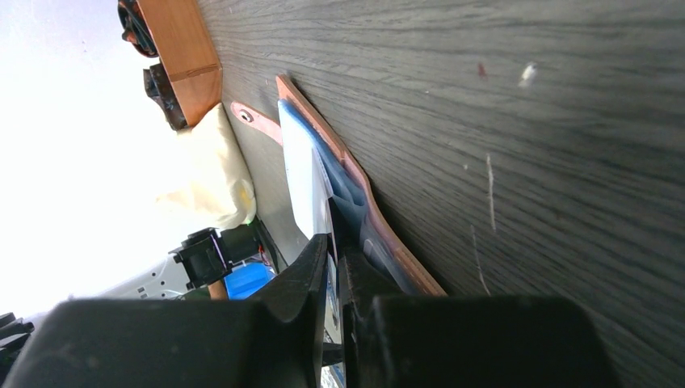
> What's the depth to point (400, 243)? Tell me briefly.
Point (400, 243) is at a depth of 4.3 inches.
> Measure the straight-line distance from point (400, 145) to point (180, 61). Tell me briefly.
The distance of point (400, 145) from point (180, 61) is about 11.7 inches.
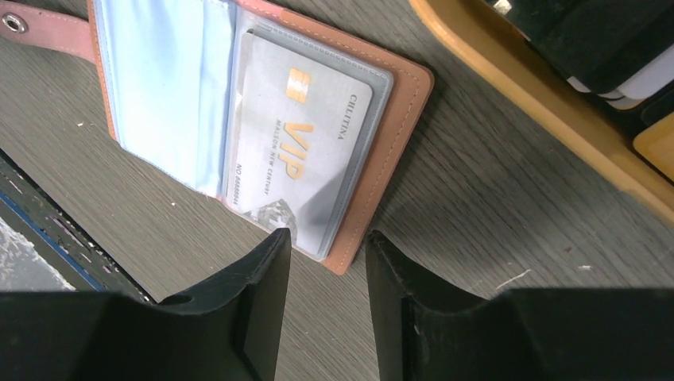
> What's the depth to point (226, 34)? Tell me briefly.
Point (226, 34) is at a depth of 5.1 inches.
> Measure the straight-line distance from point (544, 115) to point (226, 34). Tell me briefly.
The distance of point (544, 115) from point (226, 34) is about 4.4 inches.
